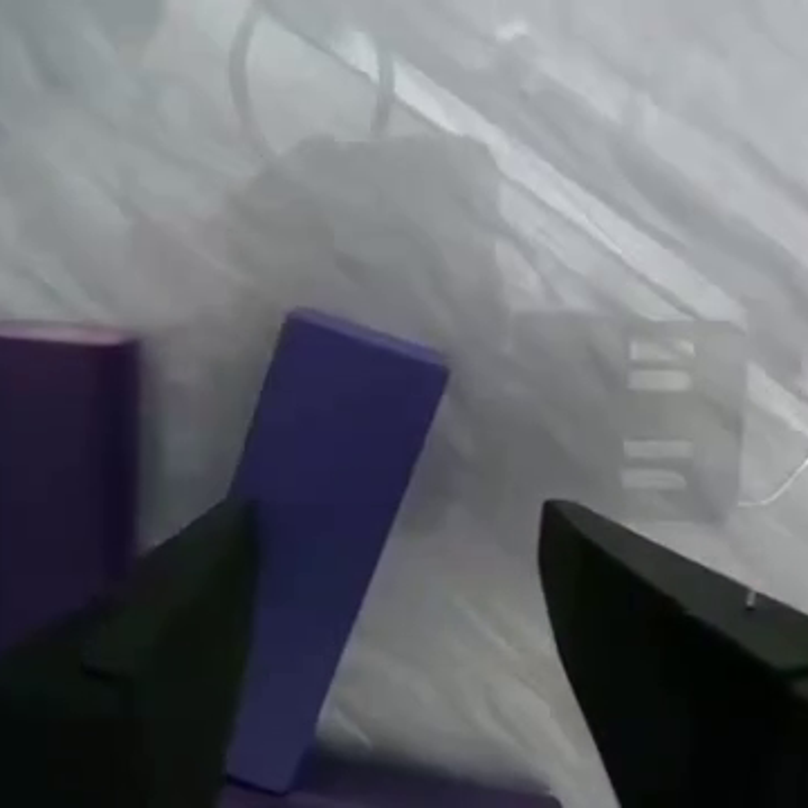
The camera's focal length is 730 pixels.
Question: To get the tool pointing straight at the upright purple block at (333, 528), which way do I go and by how much?
Answer: left: 0.4 inches / up: 0.1 inches

